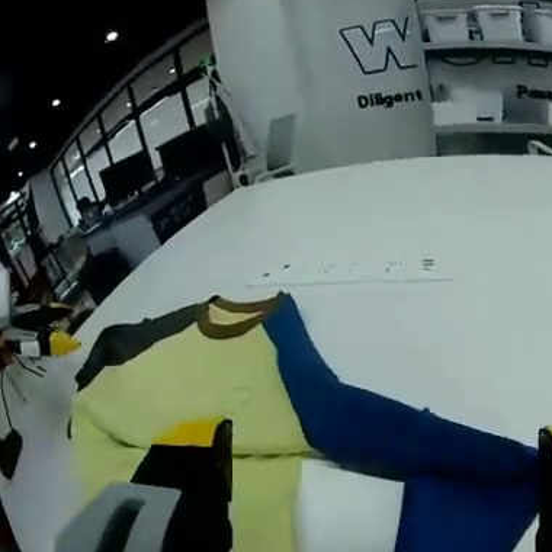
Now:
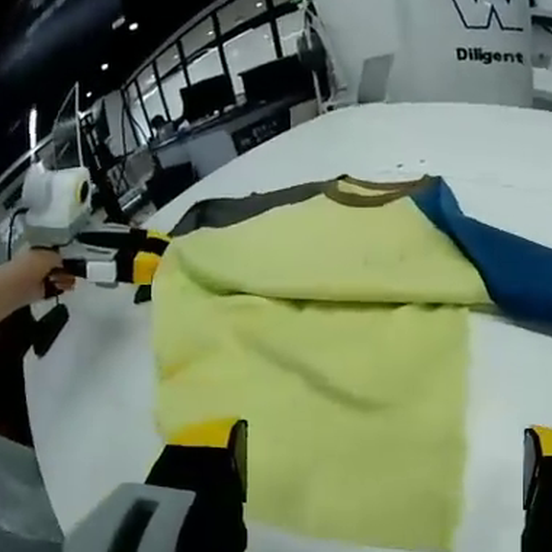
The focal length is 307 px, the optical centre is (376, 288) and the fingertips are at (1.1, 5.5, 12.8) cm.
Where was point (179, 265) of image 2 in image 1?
[87, 415]
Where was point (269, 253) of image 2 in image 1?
[154, 397]
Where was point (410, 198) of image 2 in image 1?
[262, 325]
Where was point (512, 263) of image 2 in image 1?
[330, 413]
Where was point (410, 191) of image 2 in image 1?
[265, 314]
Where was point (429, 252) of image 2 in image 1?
[271, 393]
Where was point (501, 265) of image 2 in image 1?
[322, 414]
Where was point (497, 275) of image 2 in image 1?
[316, 425]
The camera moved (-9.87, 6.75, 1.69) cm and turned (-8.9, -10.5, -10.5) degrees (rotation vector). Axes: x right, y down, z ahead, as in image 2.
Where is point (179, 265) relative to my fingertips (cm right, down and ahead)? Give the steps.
Match in image 1: (87, 415)
Lens distortion: too large to triangulate
Depth by eye: about 23.0 cm
Right of the camera: about -17.4 cm
Down from the camera: about -2.1 cm
Offset = (right, down, depth) - fingertips = (-17.4, -2.1, 23.0) - (1.1, 5.5, 12.8) = (-18.5, -7.6, 10.2) cm
Would closing now pinch that exact spot? no
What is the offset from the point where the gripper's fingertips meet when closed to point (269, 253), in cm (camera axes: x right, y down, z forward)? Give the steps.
Match in image 1: (154, 397)
Lens distortion: too large to triangulate
Depth by eye: about 28.9 cm
Right of the camera: about -10.6 cm
Down from the camera: about -3.5 cm
Offset = (right, down, depth) - fingertips = (-10.6, -3.5, 28.9) - (1.1, 5.5, 12.8) = (-11.7, -9.0, 16.1) cm
Would closing now pinch that exact spot? no
